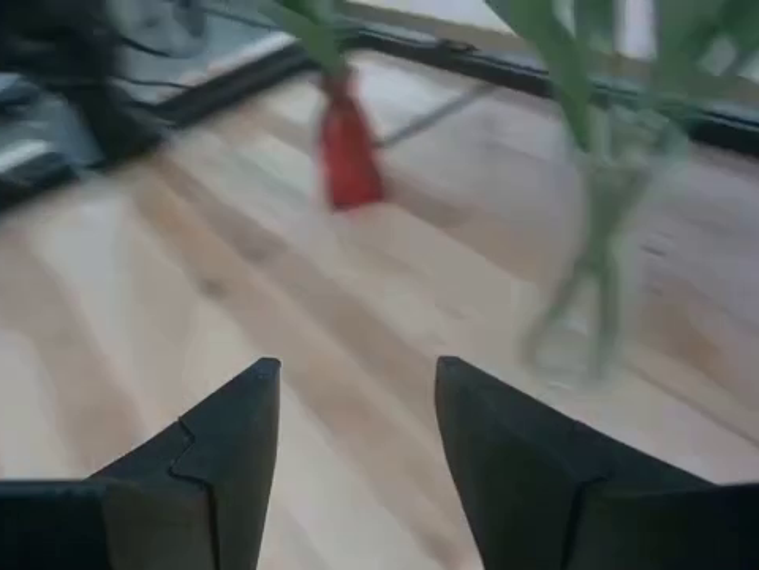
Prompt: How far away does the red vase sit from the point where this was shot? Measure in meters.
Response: 0.436

